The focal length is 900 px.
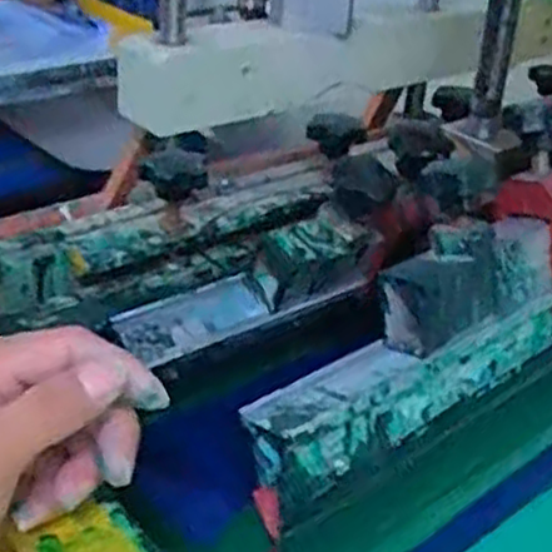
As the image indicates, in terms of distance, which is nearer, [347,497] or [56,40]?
[347,497]

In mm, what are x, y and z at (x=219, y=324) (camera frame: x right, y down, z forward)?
(-31, 27, 508)

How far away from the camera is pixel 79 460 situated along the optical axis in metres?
0.37

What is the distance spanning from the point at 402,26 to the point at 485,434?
17.55 inches

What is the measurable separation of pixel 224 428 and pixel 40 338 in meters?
0.17

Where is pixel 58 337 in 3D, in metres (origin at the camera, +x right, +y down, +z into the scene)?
(-0.085, 0.024, 0.362)

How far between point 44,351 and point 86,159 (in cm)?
146.5

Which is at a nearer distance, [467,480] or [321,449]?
[321,449]

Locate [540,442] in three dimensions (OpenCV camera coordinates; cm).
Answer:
(15.9, 10.0, 54.1)

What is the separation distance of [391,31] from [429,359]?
0.45 m

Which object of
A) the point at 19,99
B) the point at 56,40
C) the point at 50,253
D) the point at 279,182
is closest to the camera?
the point at 50,253

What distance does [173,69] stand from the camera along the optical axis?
66.7cm

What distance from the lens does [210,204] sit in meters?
0.68

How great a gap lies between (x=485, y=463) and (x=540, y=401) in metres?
0.06

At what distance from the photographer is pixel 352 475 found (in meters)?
0.41

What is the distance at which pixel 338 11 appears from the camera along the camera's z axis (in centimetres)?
72.9

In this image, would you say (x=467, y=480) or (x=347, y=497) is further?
(x=467, y=480)

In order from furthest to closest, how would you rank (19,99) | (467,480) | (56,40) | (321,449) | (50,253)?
(56,40), (19,99), (50,253), (467,480), (321,449)

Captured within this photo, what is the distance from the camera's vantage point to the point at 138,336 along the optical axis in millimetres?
484

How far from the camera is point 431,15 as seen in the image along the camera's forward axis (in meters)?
0.84

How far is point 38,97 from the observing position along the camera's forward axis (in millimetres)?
1528

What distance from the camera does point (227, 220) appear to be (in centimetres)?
64.2

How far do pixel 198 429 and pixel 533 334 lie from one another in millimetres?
194
